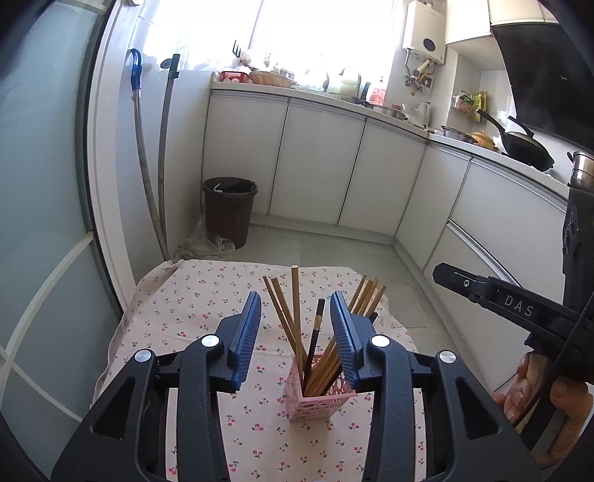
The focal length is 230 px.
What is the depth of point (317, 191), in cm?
121.6
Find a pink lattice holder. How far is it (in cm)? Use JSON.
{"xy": [302, 407], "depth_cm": 23.5}
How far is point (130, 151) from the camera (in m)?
0.435
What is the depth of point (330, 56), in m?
1.309
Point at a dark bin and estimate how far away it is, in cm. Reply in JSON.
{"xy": [227, 208], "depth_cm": 93.2}
